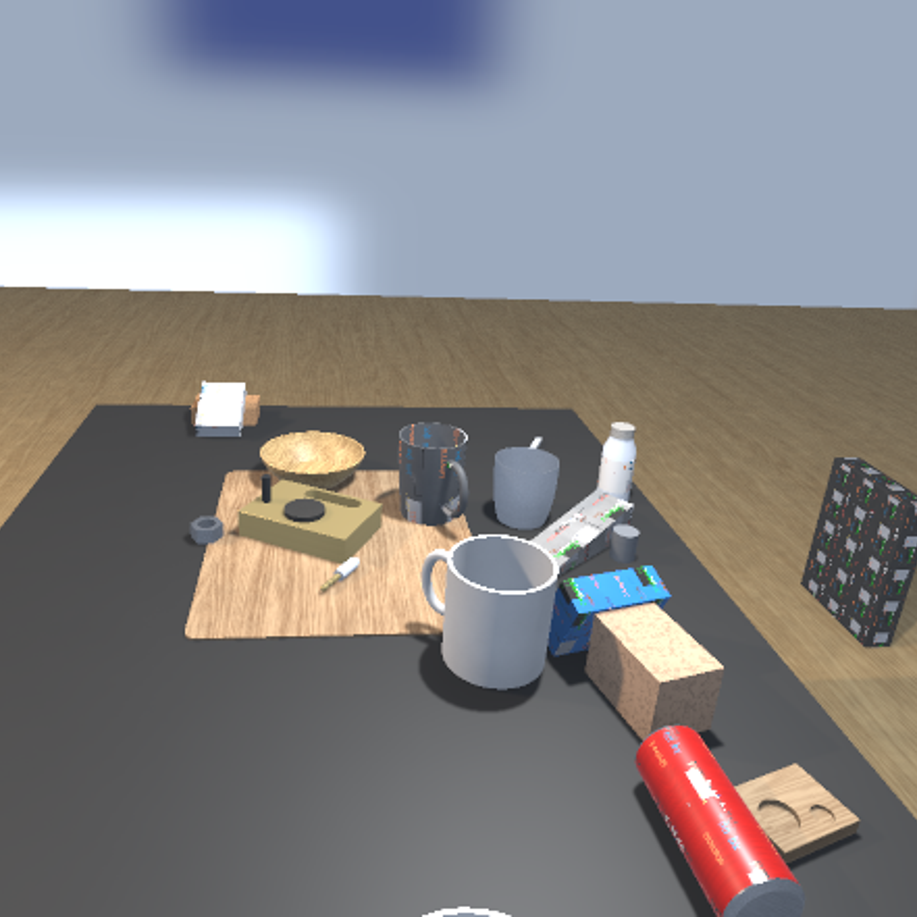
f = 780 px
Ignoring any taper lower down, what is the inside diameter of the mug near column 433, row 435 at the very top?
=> 7.9 cm
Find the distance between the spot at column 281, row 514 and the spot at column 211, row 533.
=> 8.1 cm
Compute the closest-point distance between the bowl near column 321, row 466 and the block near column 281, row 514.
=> 1.2 cm
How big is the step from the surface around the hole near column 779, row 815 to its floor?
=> 0.5 cm
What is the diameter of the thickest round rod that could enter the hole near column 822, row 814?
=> 1.6 cm
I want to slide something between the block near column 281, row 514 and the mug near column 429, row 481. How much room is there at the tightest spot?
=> 3.4 cm
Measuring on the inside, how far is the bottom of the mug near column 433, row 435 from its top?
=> 9.8 cm
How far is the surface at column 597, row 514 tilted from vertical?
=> 79°
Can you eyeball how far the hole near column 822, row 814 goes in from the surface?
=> 0.3 cm
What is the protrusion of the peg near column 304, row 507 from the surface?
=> 0.6 cm
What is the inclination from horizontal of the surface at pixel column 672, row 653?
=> 0°
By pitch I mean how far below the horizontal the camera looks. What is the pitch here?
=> 24°
